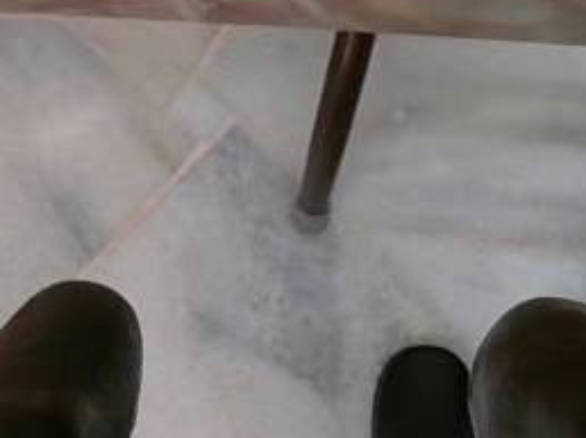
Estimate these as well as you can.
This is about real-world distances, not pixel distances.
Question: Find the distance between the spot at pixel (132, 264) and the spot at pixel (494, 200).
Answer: about 0.261 meters

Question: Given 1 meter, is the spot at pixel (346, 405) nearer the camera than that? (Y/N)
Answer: Y

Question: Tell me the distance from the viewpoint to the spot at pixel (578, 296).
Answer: about 0.656 meters

